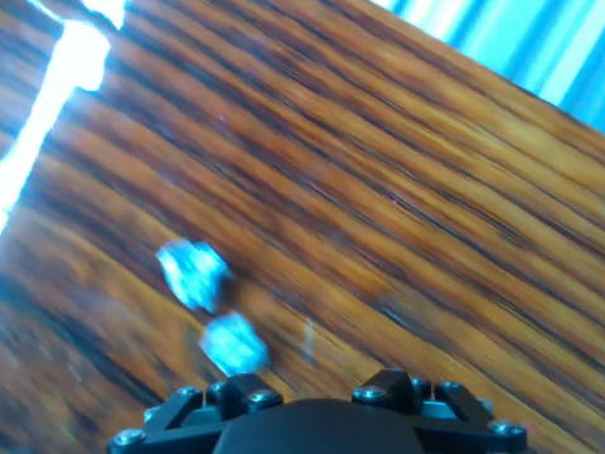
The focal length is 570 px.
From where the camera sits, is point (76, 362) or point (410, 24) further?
point (76, 362)

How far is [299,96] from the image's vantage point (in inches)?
13.84

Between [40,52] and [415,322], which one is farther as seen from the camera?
[40,52]

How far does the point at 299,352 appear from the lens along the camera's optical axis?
1.158 feet

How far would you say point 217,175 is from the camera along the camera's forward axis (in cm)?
35.7

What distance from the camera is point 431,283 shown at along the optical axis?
0.34 m

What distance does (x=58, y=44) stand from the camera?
1.204 feet

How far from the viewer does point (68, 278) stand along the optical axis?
36.8cm

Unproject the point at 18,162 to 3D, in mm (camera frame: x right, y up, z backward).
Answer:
(-180, 41, -371)

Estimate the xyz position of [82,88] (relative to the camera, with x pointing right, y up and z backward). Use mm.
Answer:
(-138, 87, -366)

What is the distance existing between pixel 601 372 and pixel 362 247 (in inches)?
6.29

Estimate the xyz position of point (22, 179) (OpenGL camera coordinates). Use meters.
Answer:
(-0.177, 0.030, -0.371)

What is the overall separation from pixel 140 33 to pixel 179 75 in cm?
3.6

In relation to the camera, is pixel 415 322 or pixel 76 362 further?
pixel 76 362

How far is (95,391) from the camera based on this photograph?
367mm

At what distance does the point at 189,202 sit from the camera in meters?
0.36

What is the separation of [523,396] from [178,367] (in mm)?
212

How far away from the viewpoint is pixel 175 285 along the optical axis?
0.36 m

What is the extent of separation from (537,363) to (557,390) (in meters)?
0.02

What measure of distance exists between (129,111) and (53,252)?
0.332ft

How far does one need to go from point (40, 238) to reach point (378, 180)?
216 millimetres
